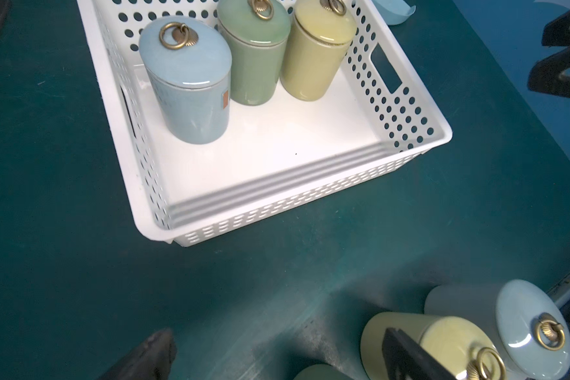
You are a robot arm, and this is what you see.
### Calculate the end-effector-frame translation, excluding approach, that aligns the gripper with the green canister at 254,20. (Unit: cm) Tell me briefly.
Slide 2.5 centimetres left and 14.6 centimetres up.

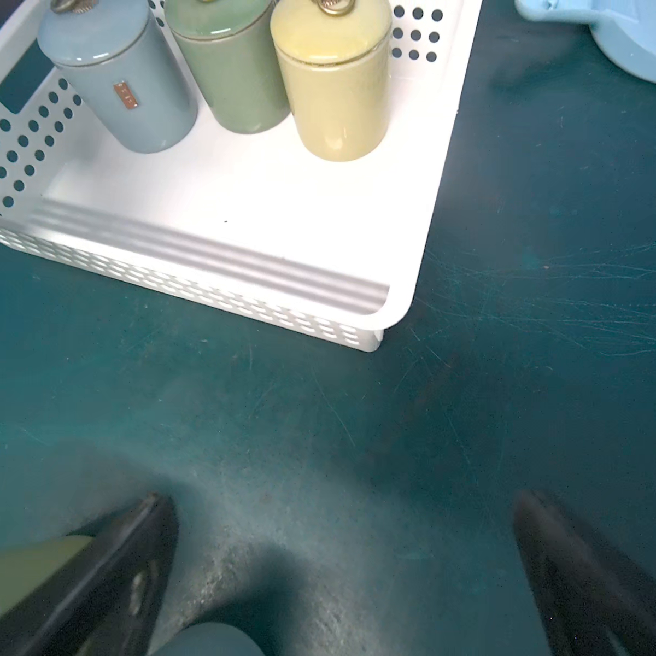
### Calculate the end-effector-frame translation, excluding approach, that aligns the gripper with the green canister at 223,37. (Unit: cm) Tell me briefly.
Slide 8.1 centimetres left and 13.3 centimetres up.

